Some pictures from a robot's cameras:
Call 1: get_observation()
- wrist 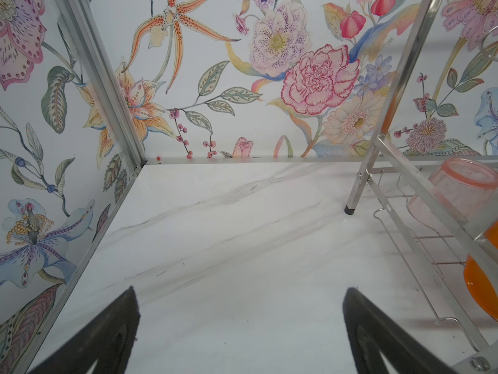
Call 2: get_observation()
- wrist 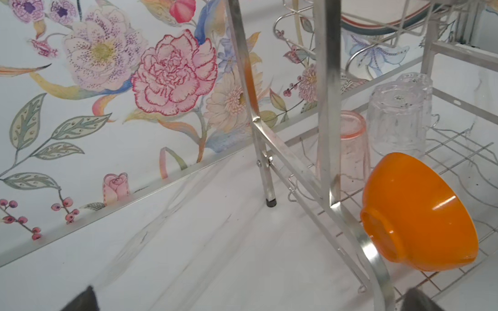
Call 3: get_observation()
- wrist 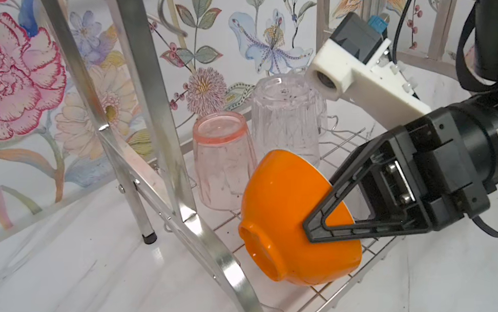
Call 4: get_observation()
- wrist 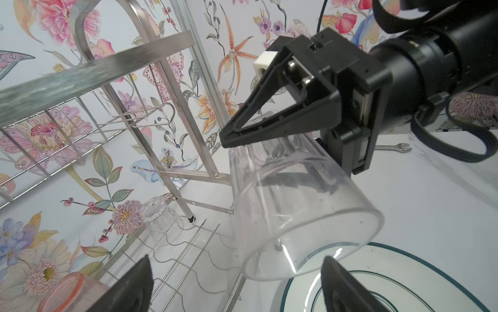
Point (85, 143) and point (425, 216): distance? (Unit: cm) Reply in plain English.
It's about 68.9 centimetres.
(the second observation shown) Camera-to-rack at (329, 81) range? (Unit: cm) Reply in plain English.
19.8 centimetres.
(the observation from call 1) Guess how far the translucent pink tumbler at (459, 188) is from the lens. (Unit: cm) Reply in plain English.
About 27.3 centimetres.
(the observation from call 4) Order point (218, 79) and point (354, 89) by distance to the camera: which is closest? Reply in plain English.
Looks like point (354, 89).
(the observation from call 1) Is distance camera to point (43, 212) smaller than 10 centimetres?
no
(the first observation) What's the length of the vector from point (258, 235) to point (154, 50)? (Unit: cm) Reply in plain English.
They're about 38.8 centimetres apart.
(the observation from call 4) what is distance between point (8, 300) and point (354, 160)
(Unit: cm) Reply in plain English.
I'd say 61.9 centimetres.
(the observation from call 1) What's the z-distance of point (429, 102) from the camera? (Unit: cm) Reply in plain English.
Approximately 48.9 centimetres.
